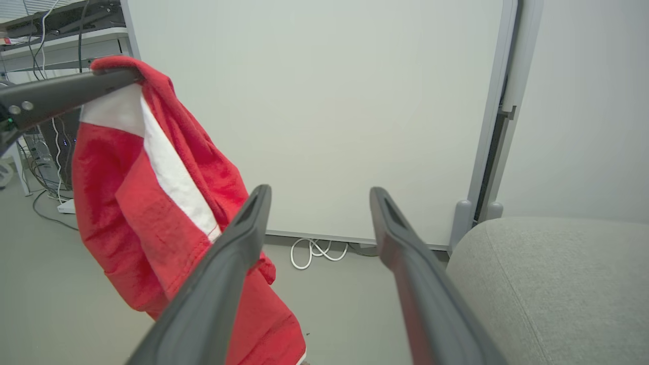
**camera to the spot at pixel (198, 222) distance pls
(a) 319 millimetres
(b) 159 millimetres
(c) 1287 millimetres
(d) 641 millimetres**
(b) 159 millimetres

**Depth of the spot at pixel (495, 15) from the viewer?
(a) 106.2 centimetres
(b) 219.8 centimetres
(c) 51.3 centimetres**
(c) 51.3 centimetres

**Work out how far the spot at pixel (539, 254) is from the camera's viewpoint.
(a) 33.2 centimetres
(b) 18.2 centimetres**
(a) 33.2 centimetres

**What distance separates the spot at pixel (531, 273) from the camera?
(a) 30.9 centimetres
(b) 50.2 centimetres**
(a) 30.9 centimetres

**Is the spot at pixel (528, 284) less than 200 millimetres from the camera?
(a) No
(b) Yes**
(a) No

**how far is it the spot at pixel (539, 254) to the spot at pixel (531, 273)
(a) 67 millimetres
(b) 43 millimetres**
(b) 43 millimetres

